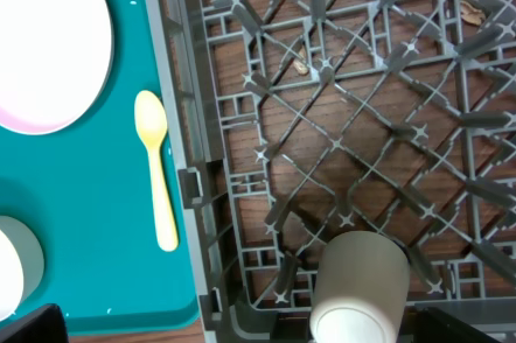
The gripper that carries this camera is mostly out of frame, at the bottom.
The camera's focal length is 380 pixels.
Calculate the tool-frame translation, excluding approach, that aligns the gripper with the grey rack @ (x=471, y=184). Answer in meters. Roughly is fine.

0.19 m to the right / 0.05 m down

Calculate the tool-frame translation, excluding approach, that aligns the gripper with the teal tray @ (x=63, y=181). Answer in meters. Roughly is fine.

0.19 m to the left / 0.09 m down

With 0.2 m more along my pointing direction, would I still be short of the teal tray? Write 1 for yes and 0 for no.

1

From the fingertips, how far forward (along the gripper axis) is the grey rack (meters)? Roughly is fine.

0.21 m

